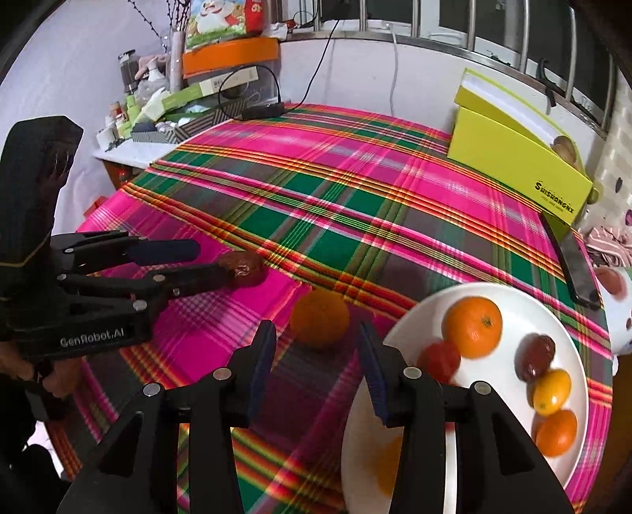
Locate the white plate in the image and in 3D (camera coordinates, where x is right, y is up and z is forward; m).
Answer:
(509, 296), at (0.139, -0.022, 0.131)

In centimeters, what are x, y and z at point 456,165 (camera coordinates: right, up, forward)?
(22.5, 15.9, 31.4)

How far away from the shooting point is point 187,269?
0.426 feet

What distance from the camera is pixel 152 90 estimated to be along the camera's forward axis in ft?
1.736

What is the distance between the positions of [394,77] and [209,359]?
684 millimetres

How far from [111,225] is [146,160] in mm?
239

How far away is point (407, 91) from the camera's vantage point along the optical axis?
47.0 cm

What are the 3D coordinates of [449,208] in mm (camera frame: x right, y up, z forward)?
(152, 64, 238)

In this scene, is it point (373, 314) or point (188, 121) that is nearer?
point (373, 314)

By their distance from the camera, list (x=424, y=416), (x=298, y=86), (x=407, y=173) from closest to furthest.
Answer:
(x=424, y=416) < (x=407, y=173) < (x=298, y=86)

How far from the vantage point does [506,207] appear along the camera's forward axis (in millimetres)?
247

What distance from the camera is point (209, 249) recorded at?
205 millimetres

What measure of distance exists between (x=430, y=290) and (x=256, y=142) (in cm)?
34.2

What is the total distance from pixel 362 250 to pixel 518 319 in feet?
0.463

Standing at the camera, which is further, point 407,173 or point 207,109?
point 207,109

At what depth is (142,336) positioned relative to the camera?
0.085m

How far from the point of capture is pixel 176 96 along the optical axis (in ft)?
1.373

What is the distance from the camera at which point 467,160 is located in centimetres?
31.1
